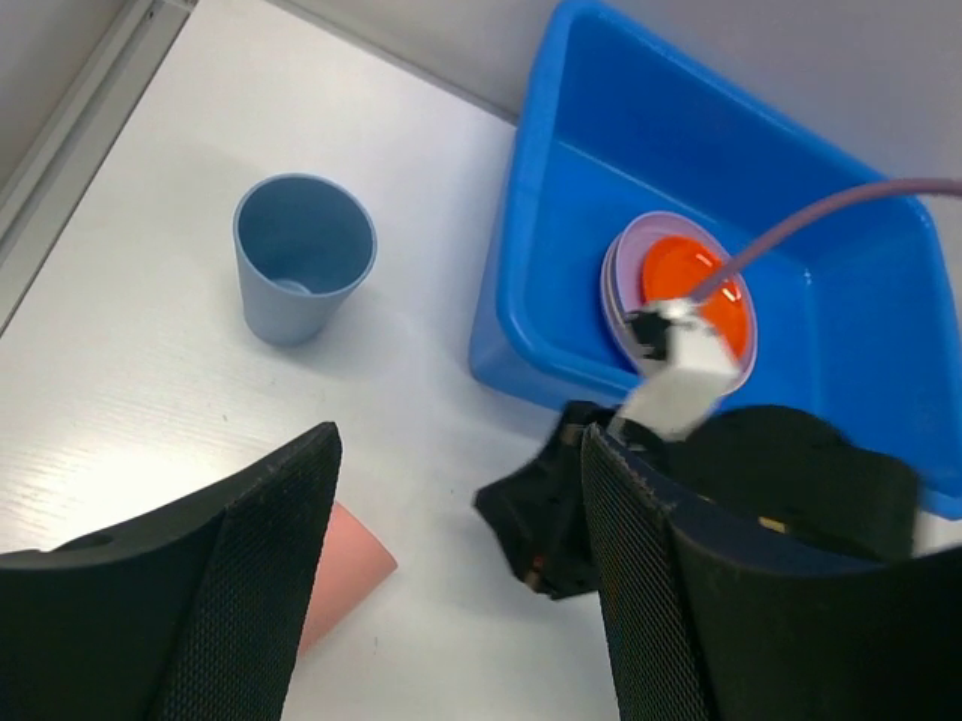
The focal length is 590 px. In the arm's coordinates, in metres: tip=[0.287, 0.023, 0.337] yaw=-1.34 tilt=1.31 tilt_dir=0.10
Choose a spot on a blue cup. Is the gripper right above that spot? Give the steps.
Blue cup: at (305, 244)
Spot straight below the gripper: (286, 548)
Offset right in the image: about -0.022 m (measured in the arm's xy plane; from this camera angle, the point appears right of the landing spot)
Offset up in the image: about 0.209 m
Image right, in the arm's axes = (cos(yaw), sin(yaw)) = (cos(-1.34), sin(-1.34)) = (0.229, -0.973)
Image up, in the arm's axes = (-sin(yaw), cos(yaw)) = (0.973, 0.229)
Move = offset right * image right + offset up * image up = -0.022 * (0.229, -0.973) + 0.209 * (0.973, 0.229) = (0.198, 0.069) m
Target = tip + move = (0.287, 0.023) + (0.198, 0.069) = (0.485, 0.092) m
Distance to move = sqrt(0.198^2 + 0.069^2) = 0.210 m
Lined up (within 0.02 m)? 0.210 >= 0.02, so no
